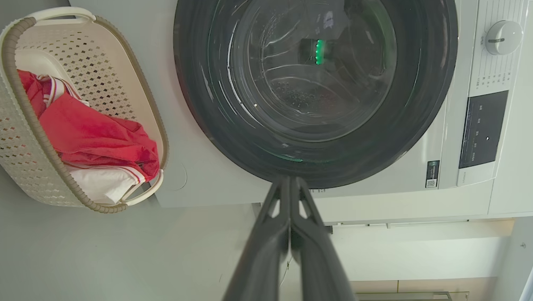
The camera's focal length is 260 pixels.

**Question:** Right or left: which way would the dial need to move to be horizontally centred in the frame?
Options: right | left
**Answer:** left

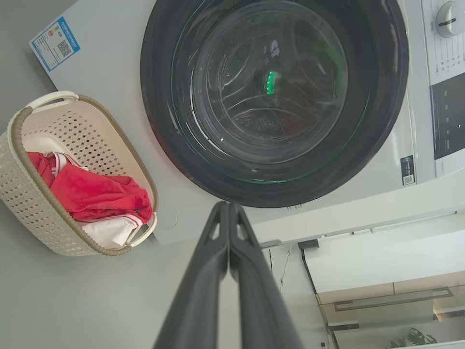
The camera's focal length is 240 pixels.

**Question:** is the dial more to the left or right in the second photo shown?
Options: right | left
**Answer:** right

